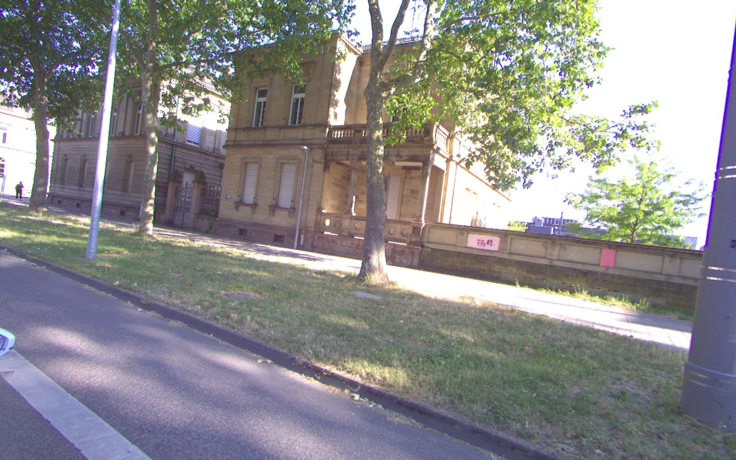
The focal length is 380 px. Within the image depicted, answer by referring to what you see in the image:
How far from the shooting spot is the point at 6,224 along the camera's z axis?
1413cm

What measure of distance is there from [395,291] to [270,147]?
12722mm

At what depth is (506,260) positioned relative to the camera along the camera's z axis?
12.9m

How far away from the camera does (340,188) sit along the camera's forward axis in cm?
1833

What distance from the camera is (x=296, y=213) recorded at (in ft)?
58.0

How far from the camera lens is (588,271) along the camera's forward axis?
11.7 m

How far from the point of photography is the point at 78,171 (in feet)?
98.3

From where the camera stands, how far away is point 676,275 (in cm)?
1063

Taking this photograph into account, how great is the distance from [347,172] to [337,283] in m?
10.6

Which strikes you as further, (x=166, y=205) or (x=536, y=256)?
(x=166, y=205)

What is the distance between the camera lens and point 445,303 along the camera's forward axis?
7841mm

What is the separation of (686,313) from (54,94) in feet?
97.4

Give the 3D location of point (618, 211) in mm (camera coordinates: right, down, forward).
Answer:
(10429, -1180, 15862)

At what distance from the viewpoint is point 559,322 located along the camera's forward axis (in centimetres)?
714

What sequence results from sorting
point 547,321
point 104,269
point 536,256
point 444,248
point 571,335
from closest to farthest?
point 571,335, point 547,321, point 104,269, point 536,256, point 444,248

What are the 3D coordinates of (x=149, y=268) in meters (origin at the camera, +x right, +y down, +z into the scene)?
(-4.69, 0.57, 8.04)

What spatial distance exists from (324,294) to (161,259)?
466cm

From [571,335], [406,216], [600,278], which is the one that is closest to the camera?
[571,335]

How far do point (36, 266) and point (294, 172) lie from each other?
11.3 meters

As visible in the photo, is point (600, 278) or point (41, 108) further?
point (41, 108)

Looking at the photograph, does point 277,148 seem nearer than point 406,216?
No

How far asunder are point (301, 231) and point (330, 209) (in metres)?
1.71

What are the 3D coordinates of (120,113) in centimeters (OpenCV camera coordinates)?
(-1785, -874, 2711)
